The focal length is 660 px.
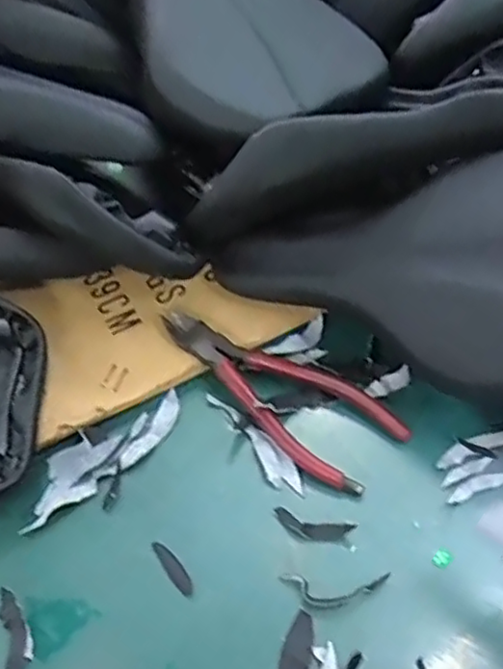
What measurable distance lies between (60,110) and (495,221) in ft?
0.767

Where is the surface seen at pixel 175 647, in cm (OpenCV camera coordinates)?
(-3.8, 15.5, 31.7)

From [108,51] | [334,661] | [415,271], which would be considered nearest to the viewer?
[334,661]

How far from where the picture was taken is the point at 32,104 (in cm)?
37.1

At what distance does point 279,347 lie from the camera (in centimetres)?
40.8

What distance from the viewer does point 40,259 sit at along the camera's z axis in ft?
1.311

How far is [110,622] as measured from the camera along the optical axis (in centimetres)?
32.8

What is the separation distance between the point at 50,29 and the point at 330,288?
228mm

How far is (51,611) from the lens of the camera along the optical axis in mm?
332

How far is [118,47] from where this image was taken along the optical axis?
1.412ft

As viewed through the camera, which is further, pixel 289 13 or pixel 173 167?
pixel 173 167

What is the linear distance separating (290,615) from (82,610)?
0.351 ft

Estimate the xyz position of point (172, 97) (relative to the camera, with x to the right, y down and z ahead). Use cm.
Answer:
(-4.0, -12.2, 36.1)

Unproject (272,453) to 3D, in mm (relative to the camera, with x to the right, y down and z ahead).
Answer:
(12, 67, 367)

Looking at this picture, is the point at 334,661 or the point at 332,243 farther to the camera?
the point at 332,243

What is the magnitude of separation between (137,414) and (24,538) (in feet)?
0.298

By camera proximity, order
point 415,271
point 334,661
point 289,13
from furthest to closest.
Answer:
point 289,13, point 415,271, point 334,661

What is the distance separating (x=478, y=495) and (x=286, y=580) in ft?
0.372

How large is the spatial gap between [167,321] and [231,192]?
90mm

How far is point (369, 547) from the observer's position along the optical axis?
0.336 metres

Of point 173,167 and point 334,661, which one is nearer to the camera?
point 334,661

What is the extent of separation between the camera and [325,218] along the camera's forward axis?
1.318ft

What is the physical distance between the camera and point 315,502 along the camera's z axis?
35.1 cm
